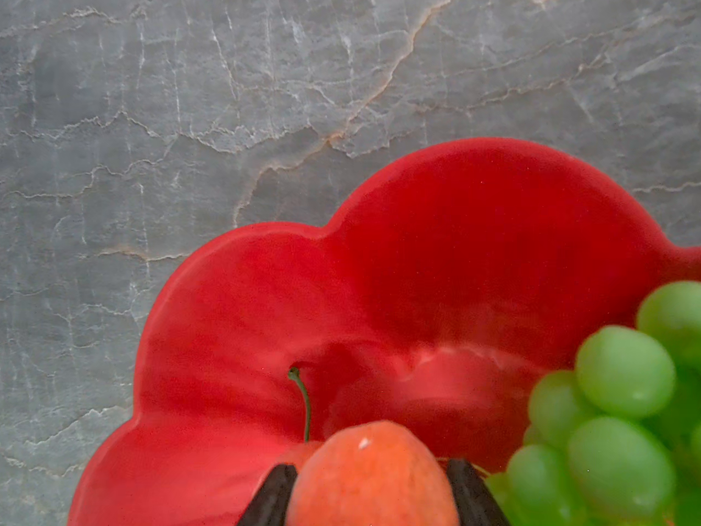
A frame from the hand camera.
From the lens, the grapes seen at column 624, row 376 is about 73mm away.
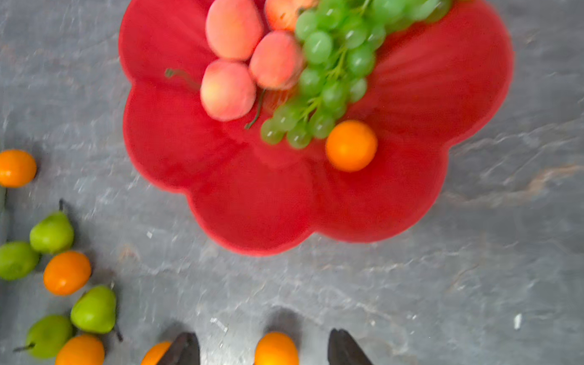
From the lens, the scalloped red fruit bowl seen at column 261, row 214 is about 192mm away.
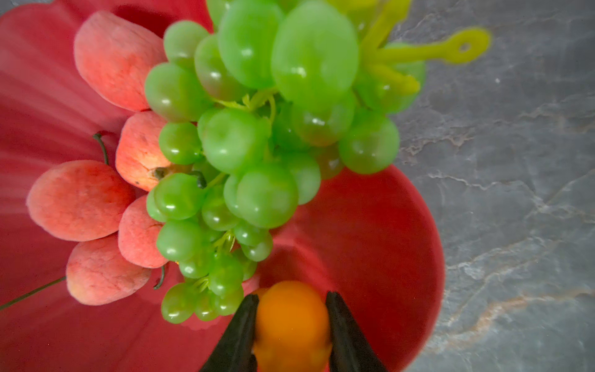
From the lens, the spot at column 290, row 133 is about 67mm away.
